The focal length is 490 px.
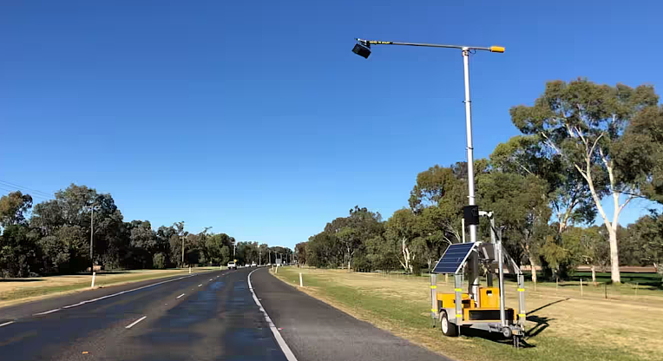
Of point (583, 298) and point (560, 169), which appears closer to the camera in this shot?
point (583, 298)

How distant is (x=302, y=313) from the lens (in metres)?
18.0

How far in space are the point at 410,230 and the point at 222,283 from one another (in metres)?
33.0

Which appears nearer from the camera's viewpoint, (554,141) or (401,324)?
(401,324)

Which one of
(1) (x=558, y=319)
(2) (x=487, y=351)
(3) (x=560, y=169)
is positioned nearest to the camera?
(2) (x=487, y=351)

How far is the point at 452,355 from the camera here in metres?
10.0

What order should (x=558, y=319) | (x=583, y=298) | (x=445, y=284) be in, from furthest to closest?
(x=445, y=284) > (x=583, y=298) > (x=558, y=319)

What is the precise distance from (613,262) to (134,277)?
5140 centimetres

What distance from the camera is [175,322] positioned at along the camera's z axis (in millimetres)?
14914

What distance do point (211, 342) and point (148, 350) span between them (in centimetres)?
152

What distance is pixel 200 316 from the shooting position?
54.7ft

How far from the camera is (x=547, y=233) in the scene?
47031 millimetres

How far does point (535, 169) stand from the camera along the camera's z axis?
180 feet

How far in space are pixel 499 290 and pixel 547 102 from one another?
39.6 metres

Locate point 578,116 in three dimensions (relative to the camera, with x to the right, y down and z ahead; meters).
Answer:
(22.94, -5.93, 45.59)

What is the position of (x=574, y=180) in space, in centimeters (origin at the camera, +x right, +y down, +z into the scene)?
(2633, 5, 5325)

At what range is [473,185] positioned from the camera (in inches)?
511

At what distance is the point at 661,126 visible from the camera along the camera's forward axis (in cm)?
3788

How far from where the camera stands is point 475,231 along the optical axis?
12875mm

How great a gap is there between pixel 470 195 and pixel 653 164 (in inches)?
1268

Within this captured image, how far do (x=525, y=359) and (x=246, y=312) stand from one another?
10.9 metres

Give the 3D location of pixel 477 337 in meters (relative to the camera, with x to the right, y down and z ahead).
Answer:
(3.78, 4.05, 12.69)
